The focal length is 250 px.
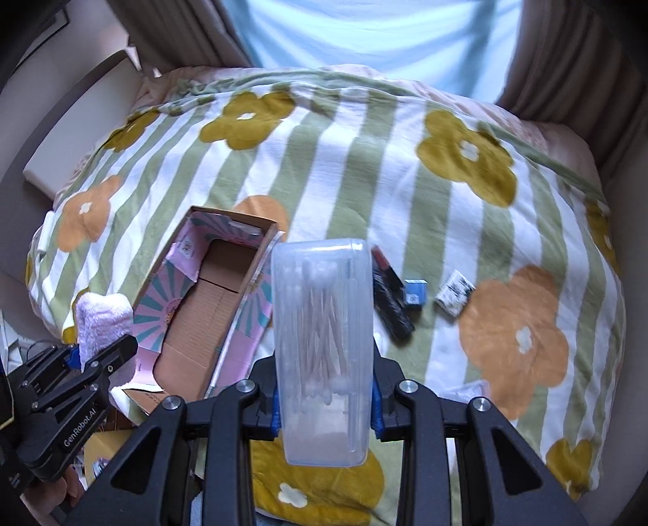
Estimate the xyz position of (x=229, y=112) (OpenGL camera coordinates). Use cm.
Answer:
(-26.8, 46.1, -55.0)

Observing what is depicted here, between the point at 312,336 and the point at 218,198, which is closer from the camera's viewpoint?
the point at 312,336

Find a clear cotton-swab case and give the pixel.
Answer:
(322, 344)

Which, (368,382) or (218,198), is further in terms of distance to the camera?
(218,198)

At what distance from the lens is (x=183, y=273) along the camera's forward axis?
0.359 metres

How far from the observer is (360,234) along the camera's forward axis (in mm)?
412

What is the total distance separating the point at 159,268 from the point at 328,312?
0.345m

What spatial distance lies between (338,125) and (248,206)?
27.6cm

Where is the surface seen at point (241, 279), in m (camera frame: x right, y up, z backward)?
(-0.137, -0.008, -0.393)

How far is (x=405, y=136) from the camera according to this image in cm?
45.5

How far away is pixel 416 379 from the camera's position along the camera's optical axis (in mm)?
323

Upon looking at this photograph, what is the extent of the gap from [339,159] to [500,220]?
12.97 inches

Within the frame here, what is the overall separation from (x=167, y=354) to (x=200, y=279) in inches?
5.75

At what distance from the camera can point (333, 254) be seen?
77mm

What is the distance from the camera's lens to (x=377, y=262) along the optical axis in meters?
0.379

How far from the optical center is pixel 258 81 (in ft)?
1.865

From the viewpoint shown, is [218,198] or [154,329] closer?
[154,329]

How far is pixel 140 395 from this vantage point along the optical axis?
247 millimetres
